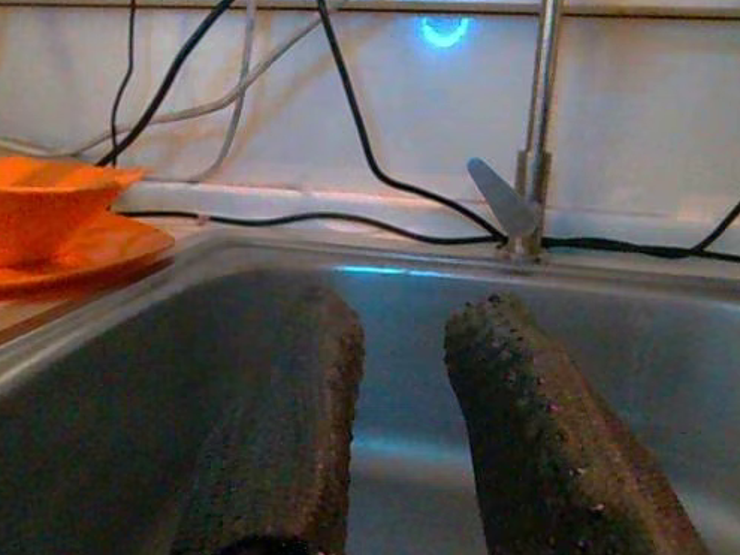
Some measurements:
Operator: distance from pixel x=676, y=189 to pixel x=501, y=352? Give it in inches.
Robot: 19.4
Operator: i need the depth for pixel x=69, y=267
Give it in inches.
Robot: 15.6
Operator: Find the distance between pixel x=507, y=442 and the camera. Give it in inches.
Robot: 3.0
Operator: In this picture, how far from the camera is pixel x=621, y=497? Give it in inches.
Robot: 2.4
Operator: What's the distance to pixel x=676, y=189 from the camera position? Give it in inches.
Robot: 19.9
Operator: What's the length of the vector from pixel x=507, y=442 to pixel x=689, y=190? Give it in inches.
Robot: 19.8
